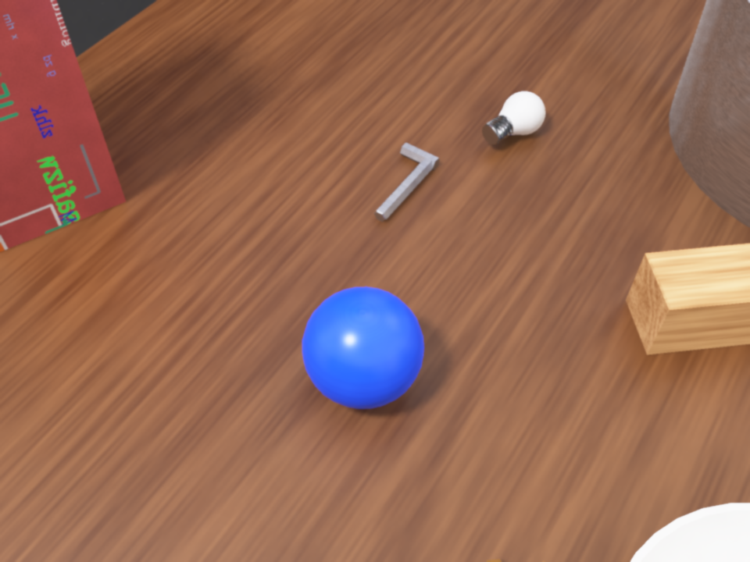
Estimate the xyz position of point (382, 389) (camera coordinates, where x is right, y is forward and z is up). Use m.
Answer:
(0.003, 0.360, -0.048)

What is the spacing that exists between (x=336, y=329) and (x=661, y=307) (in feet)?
0.517

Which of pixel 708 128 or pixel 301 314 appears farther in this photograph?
pixel 708 128

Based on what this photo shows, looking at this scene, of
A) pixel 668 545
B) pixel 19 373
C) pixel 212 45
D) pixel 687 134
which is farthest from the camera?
pixel 212 45

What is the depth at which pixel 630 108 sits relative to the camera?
0.528 m

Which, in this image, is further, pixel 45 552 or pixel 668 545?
pixel 45 552

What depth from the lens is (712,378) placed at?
1.326 ft

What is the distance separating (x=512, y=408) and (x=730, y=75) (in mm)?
213

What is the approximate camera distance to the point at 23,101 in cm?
39.5

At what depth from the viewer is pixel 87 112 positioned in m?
0.419

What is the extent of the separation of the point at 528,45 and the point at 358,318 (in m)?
0.301

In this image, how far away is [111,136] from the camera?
0.509 metres

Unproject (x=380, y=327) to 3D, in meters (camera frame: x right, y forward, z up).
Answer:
(0.003, 0.356, -0.020)

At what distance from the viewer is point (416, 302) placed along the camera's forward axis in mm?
432

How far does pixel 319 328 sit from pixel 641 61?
33.3 cm

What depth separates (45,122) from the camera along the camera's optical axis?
0.410 m

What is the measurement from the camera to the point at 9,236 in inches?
17.60
